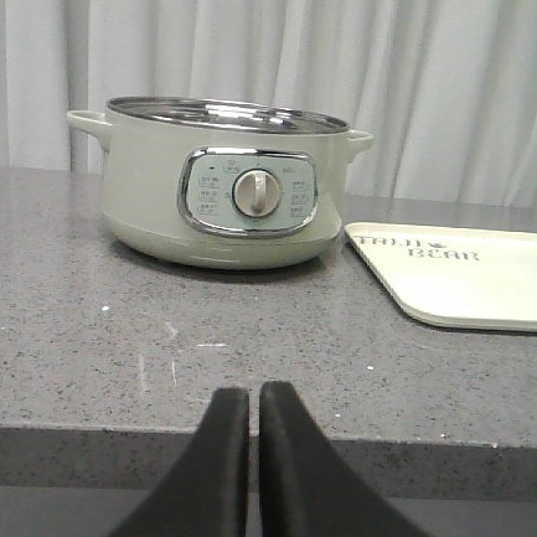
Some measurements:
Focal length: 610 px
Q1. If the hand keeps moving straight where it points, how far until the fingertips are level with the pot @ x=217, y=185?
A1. Approximately 397 millimetres.

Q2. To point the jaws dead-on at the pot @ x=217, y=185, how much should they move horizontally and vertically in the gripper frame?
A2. Left: 19 millimetres, down: 49 millimetres.

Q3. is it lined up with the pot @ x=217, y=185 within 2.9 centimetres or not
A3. No.

